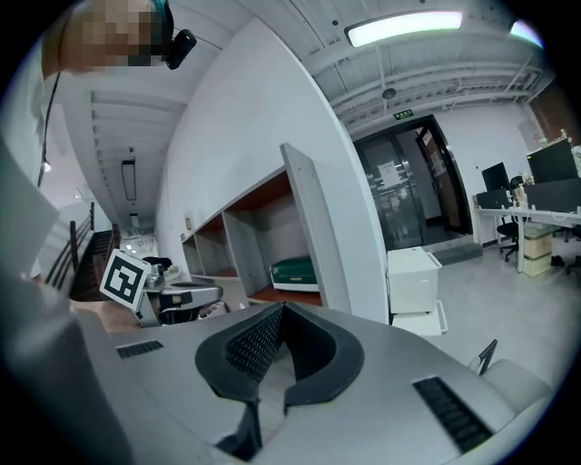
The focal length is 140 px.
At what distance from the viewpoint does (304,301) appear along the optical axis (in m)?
0.289

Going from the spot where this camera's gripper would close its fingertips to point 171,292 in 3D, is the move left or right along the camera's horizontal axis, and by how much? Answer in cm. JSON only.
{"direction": "left", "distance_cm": 18.1}

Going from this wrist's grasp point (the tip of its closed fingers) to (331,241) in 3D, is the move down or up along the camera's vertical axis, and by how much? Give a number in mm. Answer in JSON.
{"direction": "up", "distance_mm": 29}

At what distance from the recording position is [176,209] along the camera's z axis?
1148mm

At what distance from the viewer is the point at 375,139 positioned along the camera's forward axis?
2.159 metres

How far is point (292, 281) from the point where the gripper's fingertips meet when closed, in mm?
234

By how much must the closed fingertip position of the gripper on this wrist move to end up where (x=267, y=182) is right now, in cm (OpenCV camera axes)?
(-4.3, -15.8, 17.7)

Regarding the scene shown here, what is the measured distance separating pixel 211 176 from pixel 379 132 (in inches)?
120.72

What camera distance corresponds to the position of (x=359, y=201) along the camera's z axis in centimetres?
29.6

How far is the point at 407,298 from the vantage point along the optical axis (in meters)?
0.549

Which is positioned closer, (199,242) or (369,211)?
(369,211)

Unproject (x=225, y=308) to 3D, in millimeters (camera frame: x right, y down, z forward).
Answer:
(-426, 508, 780)

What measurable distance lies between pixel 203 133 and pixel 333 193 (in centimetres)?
94.1

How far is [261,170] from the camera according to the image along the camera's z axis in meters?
0.450

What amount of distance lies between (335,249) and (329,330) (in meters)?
0.268

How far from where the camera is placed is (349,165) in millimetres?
297

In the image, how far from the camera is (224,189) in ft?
1.937

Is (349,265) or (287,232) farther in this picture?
(287,232)

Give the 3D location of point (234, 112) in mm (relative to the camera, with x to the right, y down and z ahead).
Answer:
(-267, -567, 506)

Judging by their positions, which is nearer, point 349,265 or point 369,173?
point 349,265

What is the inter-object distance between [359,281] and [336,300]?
10.0 centimetres

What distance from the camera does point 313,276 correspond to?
0.292 meters

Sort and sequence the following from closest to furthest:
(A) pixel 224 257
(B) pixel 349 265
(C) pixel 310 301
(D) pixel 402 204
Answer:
(C) pixel 310 301 → (B) pixel 349 265 → (A) pixel 224 257 → (D) pixel 402 204

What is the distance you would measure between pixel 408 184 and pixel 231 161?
2888 mm

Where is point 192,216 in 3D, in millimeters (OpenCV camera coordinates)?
(-600, -87, 727)

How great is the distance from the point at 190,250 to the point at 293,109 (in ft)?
2.979

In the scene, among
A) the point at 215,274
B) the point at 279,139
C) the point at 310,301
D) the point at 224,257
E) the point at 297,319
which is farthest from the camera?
the point at 224,257
